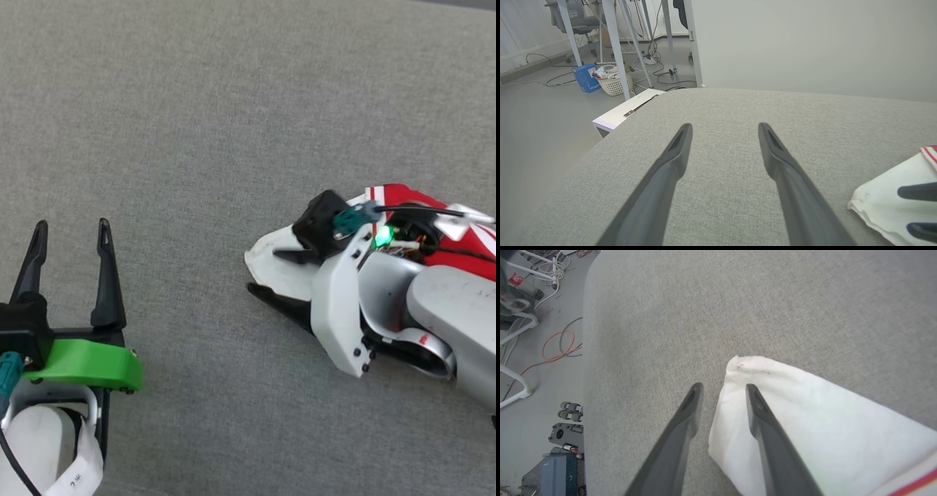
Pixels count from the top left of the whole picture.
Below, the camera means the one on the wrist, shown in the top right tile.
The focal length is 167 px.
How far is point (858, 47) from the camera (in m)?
0.466
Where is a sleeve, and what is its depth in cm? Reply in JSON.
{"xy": [876, 202], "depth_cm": 16.2}
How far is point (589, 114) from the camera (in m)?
1.102
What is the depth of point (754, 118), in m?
0.297
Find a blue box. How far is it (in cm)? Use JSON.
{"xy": [584, 76], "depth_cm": 128.0}
